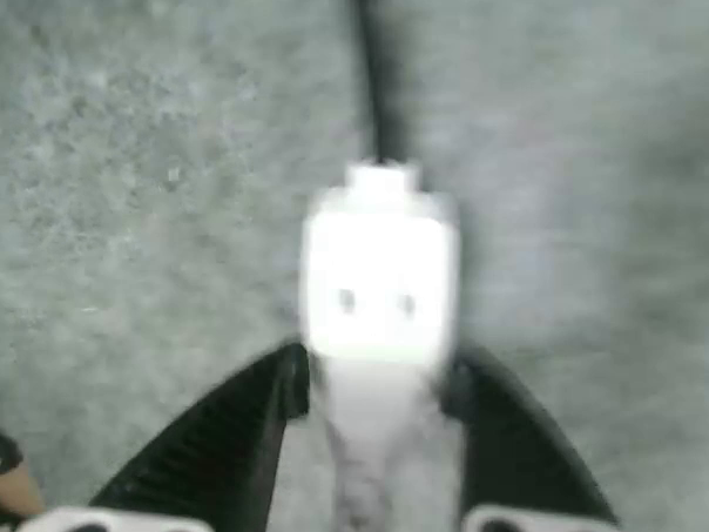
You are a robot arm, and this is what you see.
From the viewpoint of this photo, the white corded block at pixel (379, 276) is 0.11 m away.
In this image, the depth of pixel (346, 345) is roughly 0.11 m.
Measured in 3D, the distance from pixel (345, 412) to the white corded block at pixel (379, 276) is 0.03 m.
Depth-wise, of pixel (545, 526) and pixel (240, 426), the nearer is pixel (545, 526).
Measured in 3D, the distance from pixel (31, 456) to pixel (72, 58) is 0.13 m.
